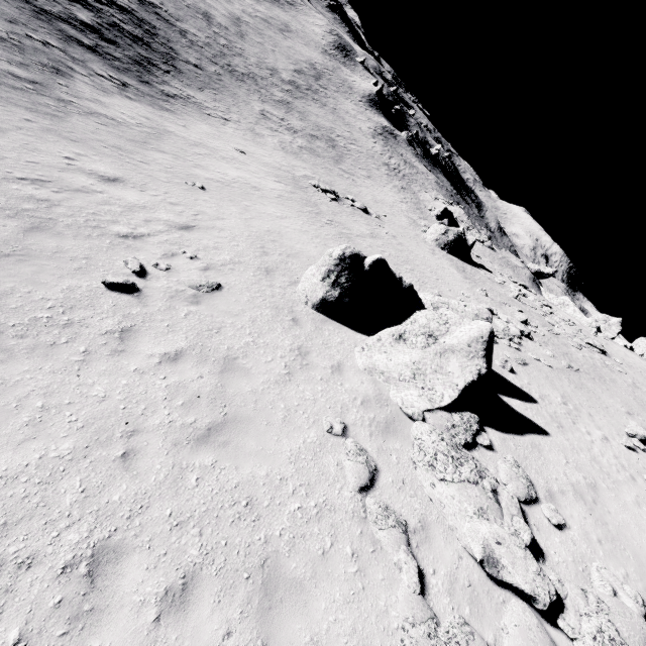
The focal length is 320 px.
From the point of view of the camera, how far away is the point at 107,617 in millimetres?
3787

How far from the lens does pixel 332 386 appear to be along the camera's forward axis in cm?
838

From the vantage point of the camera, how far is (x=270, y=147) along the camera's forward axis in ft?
102

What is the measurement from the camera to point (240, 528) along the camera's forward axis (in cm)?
503

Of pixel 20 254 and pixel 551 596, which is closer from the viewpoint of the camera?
pixel 551 596

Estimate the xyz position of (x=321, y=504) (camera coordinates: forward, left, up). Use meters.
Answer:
(5.83, 0.03, -3.27)

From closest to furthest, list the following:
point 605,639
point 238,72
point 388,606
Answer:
point 388,606 → point 605,639 → point 238,72

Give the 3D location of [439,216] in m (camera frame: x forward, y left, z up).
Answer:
(50.56, -18.25, 16.67)

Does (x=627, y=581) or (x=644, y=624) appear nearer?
(x=644, y=624)

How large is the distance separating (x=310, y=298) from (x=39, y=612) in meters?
8.88

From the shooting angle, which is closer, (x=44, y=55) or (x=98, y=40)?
(x=44, y=55)

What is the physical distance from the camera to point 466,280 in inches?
947

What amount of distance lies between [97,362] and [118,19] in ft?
116

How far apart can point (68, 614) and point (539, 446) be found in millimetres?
11065

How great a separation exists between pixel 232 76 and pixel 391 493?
50009 millimetres

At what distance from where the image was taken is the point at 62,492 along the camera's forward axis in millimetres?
4477

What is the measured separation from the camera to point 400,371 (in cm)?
947

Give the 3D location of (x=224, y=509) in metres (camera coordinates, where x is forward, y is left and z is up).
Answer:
(5.14, 1.57, -2.97)

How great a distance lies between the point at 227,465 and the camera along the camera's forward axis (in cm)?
569

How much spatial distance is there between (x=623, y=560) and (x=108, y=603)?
10122mm

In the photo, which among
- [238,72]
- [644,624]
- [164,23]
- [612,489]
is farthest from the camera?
[238,72]

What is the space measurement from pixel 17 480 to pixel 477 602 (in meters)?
7.36

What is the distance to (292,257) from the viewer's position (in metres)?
13.6
